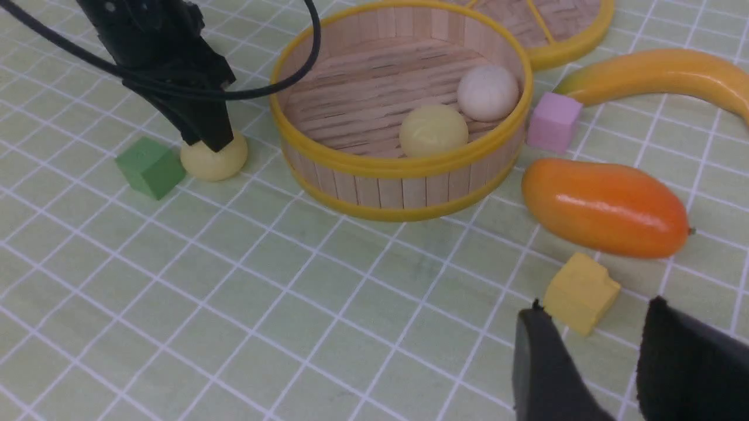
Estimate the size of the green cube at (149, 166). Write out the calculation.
Real size ~ 4.8 cm
Opposite edges: (130, 146), (170, 189)
Apparent size = sqrt((170 - 130)**2 + (189 - 146)**2) = 59 px
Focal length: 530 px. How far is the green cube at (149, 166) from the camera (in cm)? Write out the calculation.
Distance = focal length * real size / apparent size = 530 * 4.8 / 59 = 43.1 cm
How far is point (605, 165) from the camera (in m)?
0.387
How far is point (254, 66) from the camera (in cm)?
57.5
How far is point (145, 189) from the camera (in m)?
0.460
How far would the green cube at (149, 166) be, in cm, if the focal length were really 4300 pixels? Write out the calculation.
Distance = focal length * real size / apparent size = 4300 * 4.8 / 59 = 349.8 cm
